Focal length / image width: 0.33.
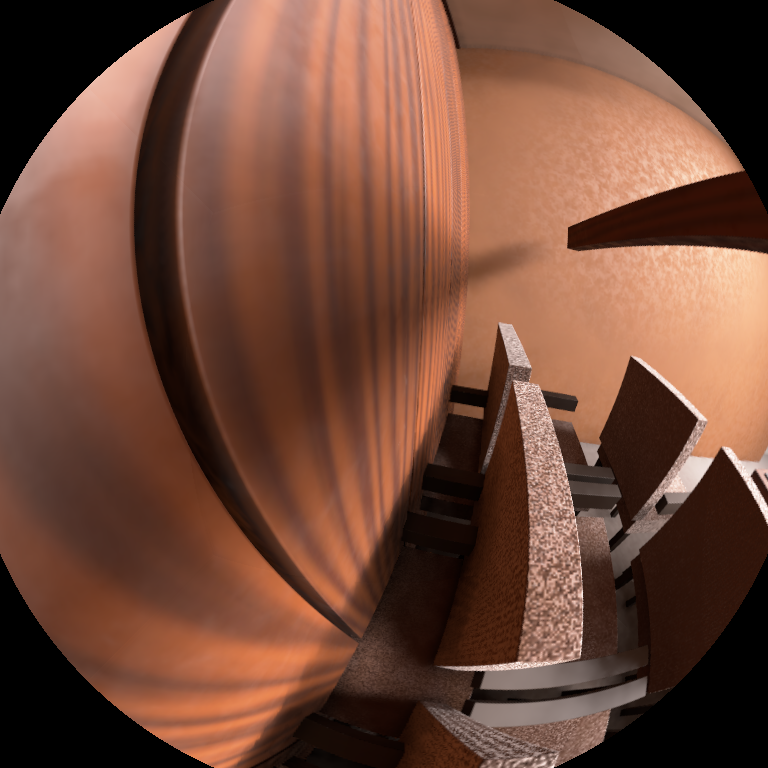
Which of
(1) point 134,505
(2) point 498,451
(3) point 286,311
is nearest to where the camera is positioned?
(1) point 134,505

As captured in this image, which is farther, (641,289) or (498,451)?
(641,289)

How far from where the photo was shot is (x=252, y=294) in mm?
72

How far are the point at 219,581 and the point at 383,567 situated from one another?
40.0 centimetres

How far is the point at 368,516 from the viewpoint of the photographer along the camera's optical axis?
231mm

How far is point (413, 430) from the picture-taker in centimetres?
37.2

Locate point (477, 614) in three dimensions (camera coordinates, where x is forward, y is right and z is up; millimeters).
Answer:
(217, 122, -302)

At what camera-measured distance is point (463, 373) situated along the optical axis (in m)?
1.736

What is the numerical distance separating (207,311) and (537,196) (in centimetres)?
176.9

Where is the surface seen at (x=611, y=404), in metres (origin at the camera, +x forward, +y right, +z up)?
(1.357, 1.712, -0.154)

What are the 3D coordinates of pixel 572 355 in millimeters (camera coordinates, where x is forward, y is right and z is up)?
(1369, 1269, 192)

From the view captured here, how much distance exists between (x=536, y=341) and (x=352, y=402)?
166.4cm

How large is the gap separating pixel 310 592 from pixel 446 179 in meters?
0.632

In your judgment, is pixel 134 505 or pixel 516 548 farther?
pixel 516 548

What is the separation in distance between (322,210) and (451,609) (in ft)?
2.178

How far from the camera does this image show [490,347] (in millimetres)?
1582

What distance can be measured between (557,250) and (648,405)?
1.087 m

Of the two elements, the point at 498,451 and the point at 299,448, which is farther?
the point at 498,451

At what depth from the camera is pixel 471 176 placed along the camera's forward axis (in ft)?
3.681

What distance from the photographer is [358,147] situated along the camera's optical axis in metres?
0.101

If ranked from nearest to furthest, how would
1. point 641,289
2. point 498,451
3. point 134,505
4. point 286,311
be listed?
1. point 134,505
2. point 286,311
3. point 498,451
4. point 641,289

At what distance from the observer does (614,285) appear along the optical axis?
1.051 m

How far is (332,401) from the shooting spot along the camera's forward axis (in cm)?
13.5
